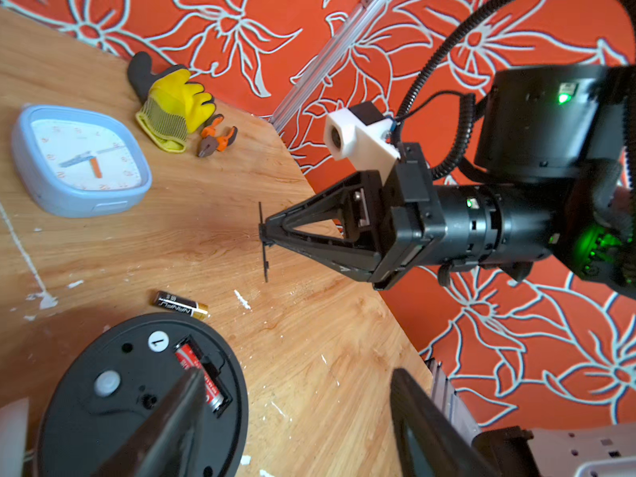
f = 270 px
sensor-to-spot at pixel [536, 291] distance - 56.3 cm
sensor-to-spot at pixel [107, 20] distance - 38.3 cm
sensor-to-spot at pixel [55, 260] distance - 20.2 cm
sensor-to-spot at pixel [311, 356] distance - 35.7 cm
